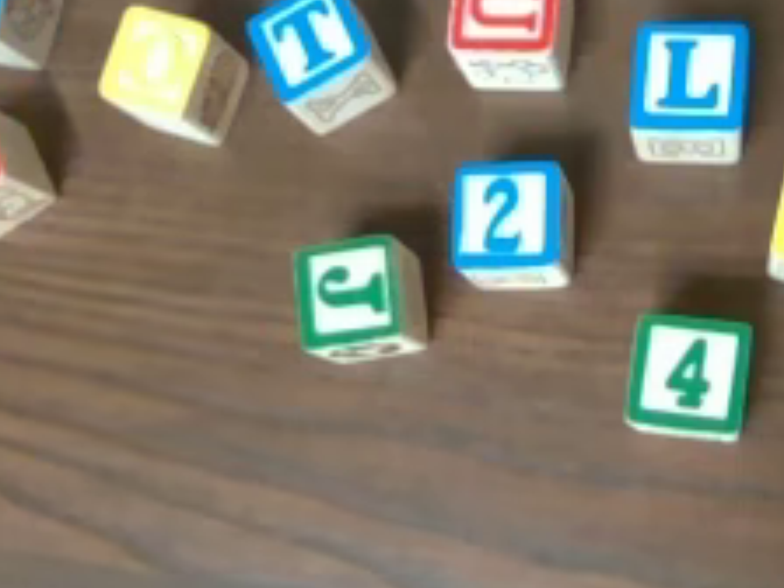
In the photo, does the cube at (362, 302) lie right or left of the green block at (687, 351)?
left
Would the green block at (687, 351) turn out narrow enough for fingers spreading to 1.4 centimeters? Answer yes or no.
no
